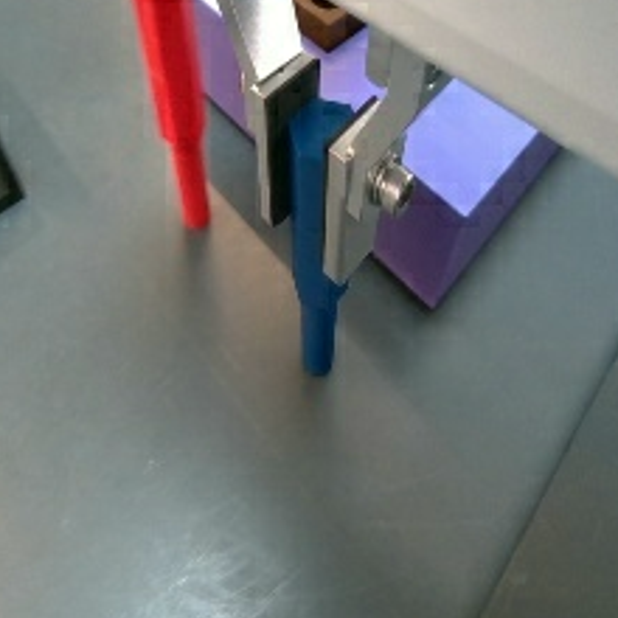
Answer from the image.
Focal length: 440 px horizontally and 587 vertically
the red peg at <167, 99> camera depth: 18.6cm
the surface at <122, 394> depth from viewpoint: 19.6cm
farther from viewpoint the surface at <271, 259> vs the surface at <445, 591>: the surface at <271, 259>
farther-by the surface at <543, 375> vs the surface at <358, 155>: 9.7cm
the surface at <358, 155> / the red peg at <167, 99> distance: 10.8cm
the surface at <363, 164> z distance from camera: 11.7cm
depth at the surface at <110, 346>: 20.6cm
